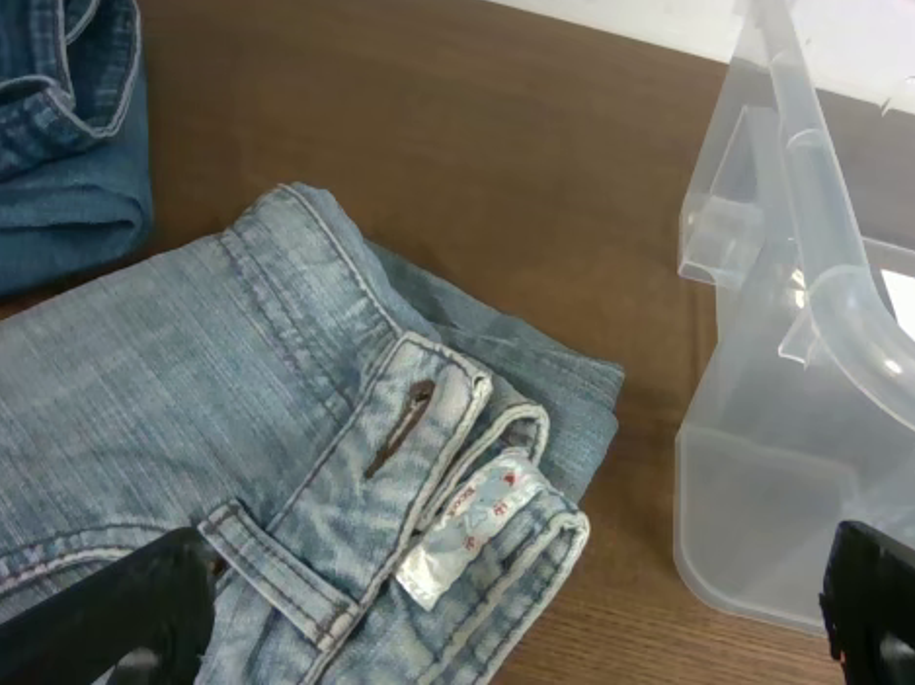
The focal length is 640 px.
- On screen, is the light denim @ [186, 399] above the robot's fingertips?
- Yes
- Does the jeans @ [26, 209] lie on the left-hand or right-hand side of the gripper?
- Left
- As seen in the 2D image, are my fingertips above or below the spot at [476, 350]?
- Below
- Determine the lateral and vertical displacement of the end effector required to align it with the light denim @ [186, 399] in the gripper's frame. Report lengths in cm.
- 10.2 cm to the left / 3.0 cm down
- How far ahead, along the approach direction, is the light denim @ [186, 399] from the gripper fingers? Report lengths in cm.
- 9.2 cm
